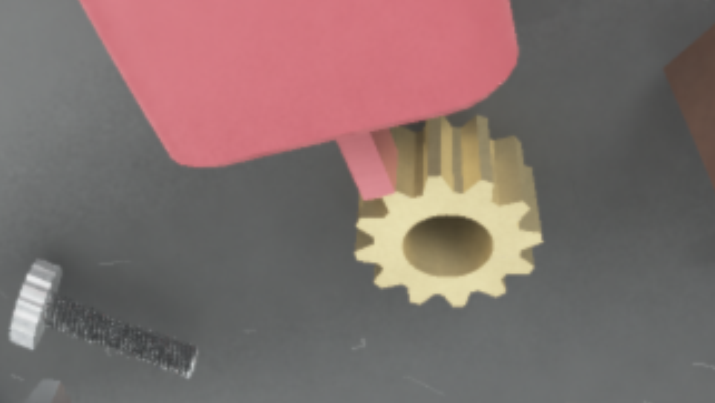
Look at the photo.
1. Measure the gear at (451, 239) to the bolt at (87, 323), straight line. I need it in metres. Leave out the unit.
0.080
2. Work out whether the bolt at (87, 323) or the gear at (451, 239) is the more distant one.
bolt
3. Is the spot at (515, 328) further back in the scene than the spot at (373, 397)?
No
